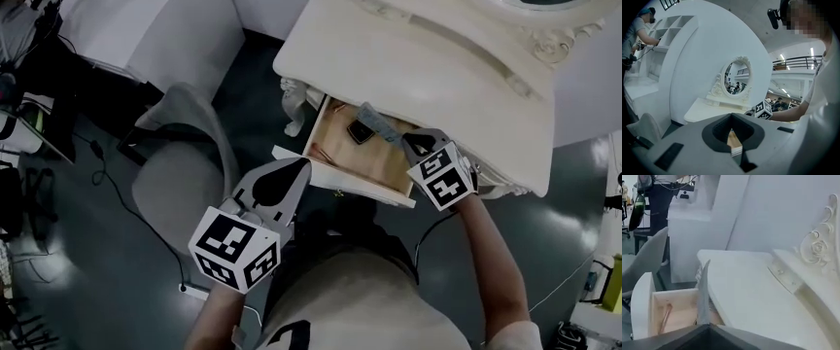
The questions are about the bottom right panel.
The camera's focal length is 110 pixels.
Input: Who is nearer to the camera, point (773, 250) or the drawer at (672, 311)?
Output: drawer at (672, 311)
Input: Who is nearer to the camera, point (721, 206) or point (735, 313)?
Output: point (735, 313)
Input: Who is nearer to the camera, point (787, 215) or point (806, 246)?
Output: point (806, 246)
Input: Who is nearer to the camera, point (692, 318) or point (794, 276)?
Output: point (692, 318)
Input: How far would I have to move to get from point (773, 250) to the drawer at (672, 311) in a straight line (inches)?
Output: 19.0
Input: I want to know how far point (787, 215) is from point (794, 276). Measure in inches.
Output: 14.7
Input: How far is point (721, 206) away from point (692, 318) (inches)?
Output: 34.4
